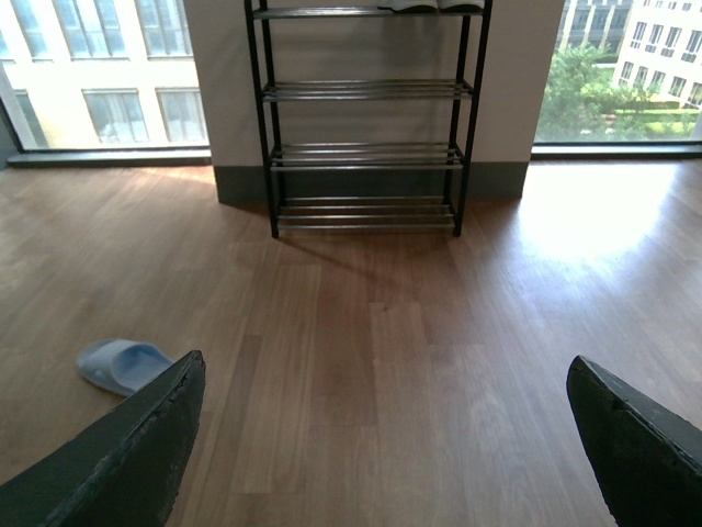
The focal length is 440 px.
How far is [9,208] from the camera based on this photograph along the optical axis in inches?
51.94

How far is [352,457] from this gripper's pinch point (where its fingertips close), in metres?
0.592

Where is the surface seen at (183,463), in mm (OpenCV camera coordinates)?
(-34, 40, 88)

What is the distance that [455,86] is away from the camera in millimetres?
1144

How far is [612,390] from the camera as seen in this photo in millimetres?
84

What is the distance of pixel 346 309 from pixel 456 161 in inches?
24.50

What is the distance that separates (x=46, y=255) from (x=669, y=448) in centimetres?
131.2

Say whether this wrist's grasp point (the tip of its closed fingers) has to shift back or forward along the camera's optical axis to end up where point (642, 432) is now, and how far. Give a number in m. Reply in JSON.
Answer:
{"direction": "back", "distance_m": 0.025}

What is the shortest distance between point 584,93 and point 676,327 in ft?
3.532

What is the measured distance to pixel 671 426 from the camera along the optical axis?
7.4cm

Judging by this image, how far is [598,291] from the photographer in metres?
0.956

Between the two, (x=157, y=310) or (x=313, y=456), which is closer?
(x=313, y=456)

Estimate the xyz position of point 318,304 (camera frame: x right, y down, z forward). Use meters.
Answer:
(-0.069, 0.076, 0.924)

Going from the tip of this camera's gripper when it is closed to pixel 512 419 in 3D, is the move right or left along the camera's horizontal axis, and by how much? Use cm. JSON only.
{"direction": "right", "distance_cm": 24.6}

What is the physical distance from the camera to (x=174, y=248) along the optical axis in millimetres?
1117

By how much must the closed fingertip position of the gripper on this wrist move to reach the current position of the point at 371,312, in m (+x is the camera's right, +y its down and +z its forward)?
(0.033, 0.068, 0.803)

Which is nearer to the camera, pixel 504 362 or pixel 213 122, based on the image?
pixel 504 362

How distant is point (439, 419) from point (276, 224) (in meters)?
0.703

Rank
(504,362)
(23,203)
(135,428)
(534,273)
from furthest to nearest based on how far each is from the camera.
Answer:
1. (23,203)
2. (534,273)
3. (504,362)
4. (135,428)

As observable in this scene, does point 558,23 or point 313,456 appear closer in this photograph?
point 313,456

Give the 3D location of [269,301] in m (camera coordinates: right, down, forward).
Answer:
(-0.175, 0.070, 0.936)

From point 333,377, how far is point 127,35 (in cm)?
137.2

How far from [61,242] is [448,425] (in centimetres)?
108.0

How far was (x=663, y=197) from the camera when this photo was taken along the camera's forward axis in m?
1.374

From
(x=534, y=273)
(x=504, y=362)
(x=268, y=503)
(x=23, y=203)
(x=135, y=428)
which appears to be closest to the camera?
(x=135, y=428)

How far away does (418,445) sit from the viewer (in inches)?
25.57

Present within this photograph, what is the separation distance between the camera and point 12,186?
1.454 m
